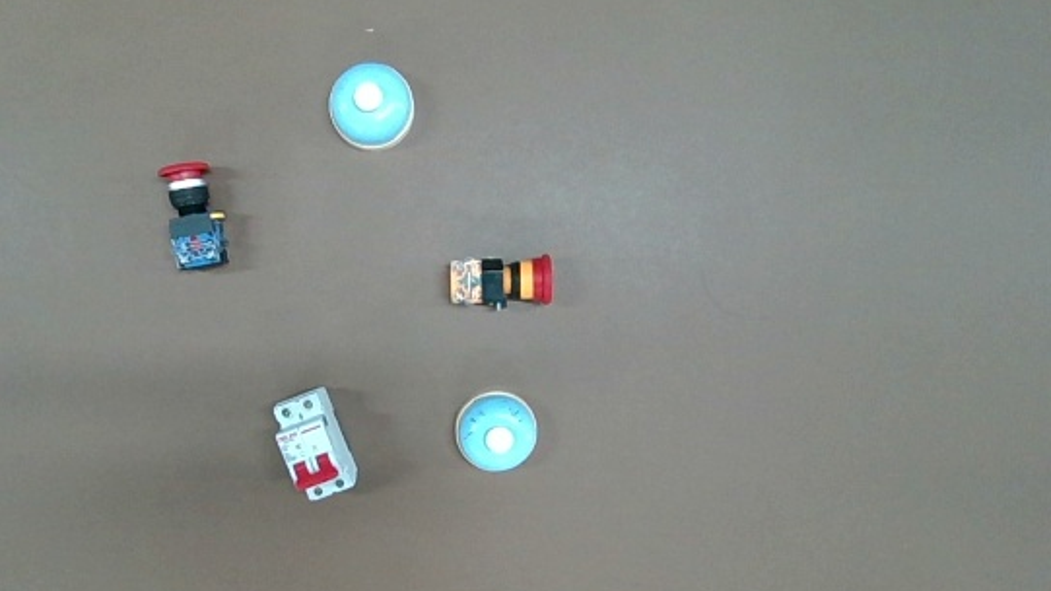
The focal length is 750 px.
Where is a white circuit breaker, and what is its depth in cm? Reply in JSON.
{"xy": [309, 438], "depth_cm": 54.0}
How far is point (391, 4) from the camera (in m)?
0.57
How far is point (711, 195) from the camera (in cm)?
58.2
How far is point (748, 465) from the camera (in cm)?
60.4
